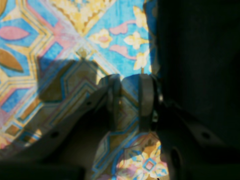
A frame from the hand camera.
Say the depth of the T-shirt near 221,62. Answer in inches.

~4.7 inches

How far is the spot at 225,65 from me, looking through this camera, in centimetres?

~12.2 centimetres

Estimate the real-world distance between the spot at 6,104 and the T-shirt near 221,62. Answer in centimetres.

~18.1 centimetres

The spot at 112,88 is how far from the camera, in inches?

~3.7 inches

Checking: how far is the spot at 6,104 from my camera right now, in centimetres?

~10.3 centimetres

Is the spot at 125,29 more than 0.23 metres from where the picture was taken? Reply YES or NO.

NO

